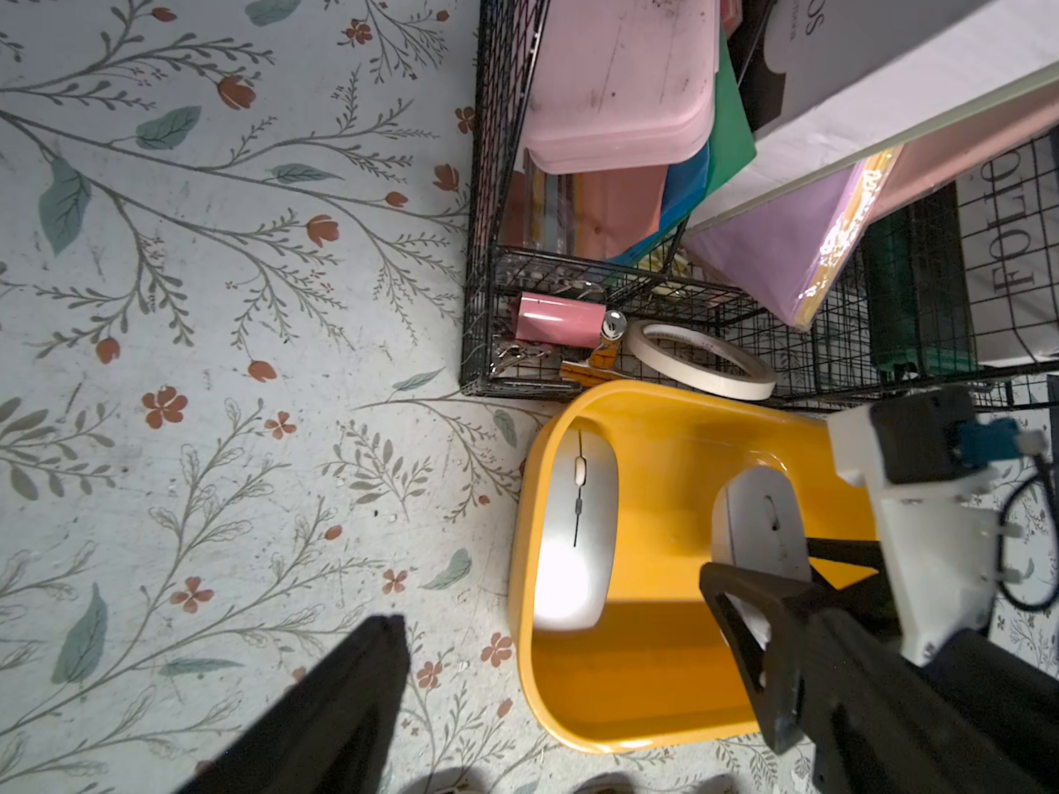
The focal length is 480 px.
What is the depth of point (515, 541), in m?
0.256
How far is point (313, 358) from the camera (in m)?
0.246
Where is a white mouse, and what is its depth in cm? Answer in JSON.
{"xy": [582, 489], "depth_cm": 26.8}
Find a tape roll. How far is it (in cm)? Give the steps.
Pixel: (753, 386)
Endpoints: (625, 336), (775, 386)
Size in the image = √((775 - 625)² + (386 - 336)²) = 158 px
Physical size ≈ 8.8 cm
Distance = focal length × physical size / size in the image = 480 × 8.8 / 158 = 26.7 cm
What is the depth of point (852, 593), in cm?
19.0
